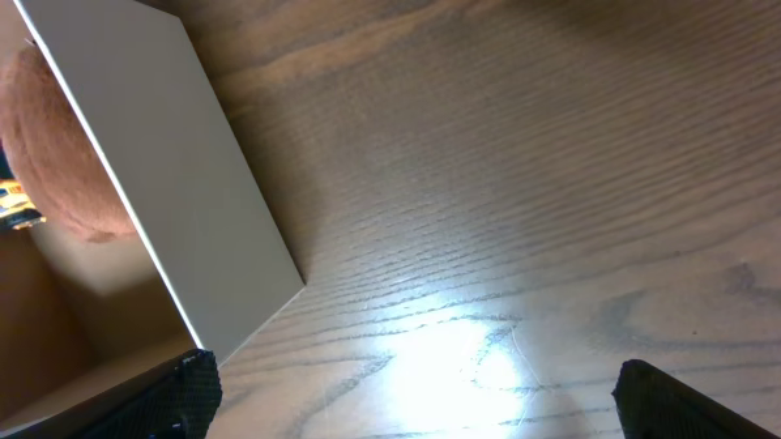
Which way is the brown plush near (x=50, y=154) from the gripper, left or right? Left
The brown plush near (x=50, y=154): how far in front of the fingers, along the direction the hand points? 11.8 cm
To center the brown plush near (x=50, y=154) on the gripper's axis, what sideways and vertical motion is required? 16.8 cm to the left; 2.4 cm up
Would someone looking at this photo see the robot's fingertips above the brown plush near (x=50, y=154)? No
